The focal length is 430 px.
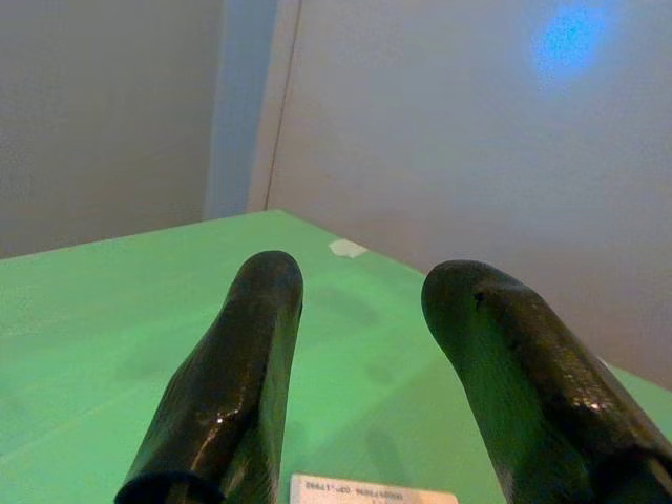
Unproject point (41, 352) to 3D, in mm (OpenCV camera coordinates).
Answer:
(-148, 52, 214)

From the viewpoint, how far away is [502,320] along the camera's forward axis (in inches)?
2.75

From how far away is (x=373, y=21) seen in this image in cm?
55.2

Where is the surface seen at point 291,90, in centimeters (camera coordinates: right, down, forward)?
(-6.4, -23.6, 62.8)

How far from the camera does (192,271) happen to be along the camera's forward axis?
330mm

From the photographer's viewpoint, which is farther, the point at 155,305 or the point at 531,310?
the point at 155,305

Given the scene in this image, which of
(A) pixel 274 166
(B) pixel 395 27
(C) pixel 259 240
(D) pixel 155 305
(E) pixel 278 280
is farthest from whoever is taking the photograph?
(A) pixel 274 166

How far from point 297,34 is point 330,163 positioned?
190 millimetres

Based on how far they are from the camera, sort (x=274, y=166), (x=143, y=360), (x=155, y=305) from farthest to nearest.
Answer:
(x=274, y=166) → (x=155, y=305) → (x=143, y=360)

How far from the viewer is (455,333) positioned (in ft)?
0.29

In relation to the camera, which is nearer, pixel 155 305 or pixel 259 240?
pixel 155 305

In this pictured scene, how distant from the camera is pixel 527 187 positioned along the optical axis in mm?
506

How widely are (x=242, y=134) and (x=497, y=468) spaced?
2.183ft

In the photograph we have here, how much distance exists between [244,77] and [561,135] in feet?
1.50

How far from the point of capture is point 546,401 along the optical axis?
2.34 inches

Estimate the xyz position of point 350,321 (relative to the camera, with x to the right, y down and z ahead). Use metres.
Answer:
(0.012, 0.055, 0.322)

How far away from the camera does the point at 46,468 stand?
161 millimetres

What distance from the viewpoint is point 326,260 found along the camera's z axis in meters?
0.42

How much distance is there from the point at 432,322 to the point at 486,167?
0.47 meters

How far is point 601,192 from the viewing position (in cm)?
47.4

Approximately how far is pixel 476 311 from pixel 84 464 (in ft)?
0.56

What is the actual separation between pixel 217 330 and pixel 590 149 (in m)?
0.52

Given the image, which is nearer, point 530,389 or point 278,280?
point 530,389
